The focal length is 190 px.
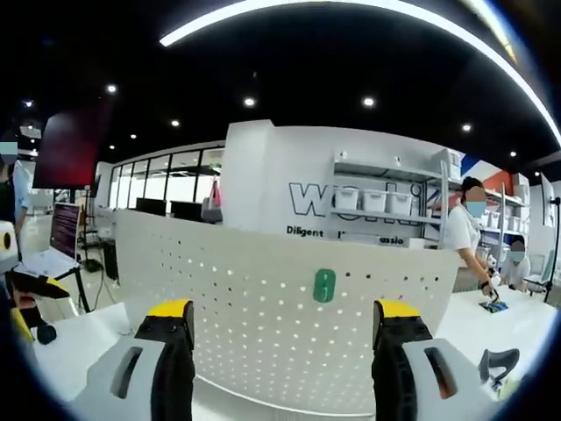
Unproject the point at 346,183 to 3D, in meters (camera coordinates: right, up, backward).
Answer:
(0.905, 0.475, -2.522)

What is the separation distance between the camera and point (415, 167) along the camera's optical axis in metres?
2.263

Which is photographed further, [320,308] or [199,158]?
[199,158]

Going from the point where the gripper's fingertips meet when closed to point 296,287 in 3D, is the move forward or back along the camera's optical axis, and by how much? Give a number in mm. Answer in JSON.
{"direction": "forward", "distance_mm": 94}

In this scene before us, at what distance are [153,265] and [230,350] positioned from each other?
0.219m

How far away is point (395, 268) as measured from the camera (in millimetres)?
190

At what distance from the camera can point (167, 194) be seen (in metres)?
3.905

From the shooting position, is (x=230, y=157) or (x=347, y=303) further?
(x=230, y=157)

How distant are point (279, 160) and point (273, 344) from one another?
2.748 metres

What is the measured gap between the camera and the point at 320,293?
21.4cm

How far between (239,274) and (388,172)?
7.772 feet

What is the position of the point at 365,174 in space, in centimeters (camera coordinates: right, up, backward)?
(113.5, 57.8, -233.2)

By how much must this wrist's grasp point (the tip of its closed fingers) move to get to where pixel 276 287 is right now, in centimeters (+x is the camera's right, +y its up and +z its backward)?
(-2.0, -3.6, -10.1)

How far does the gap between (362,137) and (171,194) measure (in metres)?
4.216

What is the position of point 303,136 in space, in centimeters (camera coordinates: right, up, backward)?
(31.6, 125.8, -269.4)

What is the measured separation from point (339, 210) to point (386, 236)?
94.6 centimetres

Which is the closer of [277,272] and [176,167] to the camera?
[277,272]

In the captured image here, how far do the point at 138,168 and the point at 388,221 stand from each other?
20.737 feet

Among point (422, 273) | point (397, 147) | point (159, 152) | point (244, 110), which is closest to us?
point (422, 273)

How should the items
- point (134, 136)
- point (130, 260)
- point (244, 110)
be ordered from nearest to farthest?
1. point (130, 260)
2. point (244, 110)
3. point (134, 136)

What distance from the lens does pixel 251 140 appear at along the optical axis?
2.639 meters

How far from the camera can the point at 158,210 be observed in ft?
8.130

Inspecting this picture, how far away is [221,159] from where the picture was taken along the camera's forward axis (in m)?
3.529

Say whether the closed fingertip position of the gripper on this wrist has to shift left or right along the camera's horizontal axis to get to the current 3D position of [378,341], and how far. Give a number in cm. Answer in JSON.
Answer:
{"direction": "right", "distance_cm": 3.7}

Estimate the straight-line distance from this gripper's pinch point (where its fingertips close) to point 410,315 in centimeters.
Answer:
8.0

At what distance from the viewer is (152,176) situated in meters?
4.061

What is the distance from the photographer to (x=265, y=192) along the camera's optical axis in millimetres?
2734
